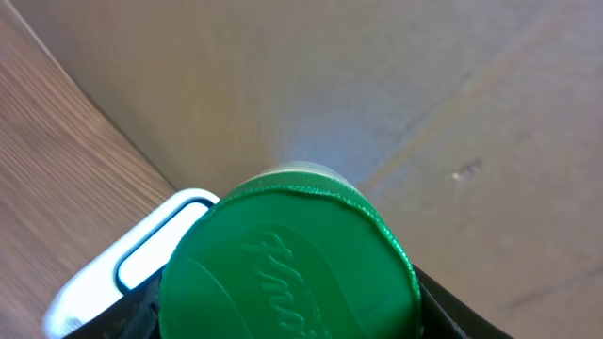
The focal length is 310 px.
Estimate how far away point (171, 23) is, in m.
0.29
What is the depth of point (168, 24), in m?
0.29
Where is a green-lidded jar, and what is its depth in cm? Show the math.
Pixel: (289, 267)
Edges: (175, 251), (402, 251)
Span in the image = 402 - 175 = 227 px
True span ≈ 5.3 cm
Distance = focal length · true span / span in the image = 310 · 5.3 / 227 = 7.2 cm
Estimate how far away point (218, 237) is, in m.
0.07
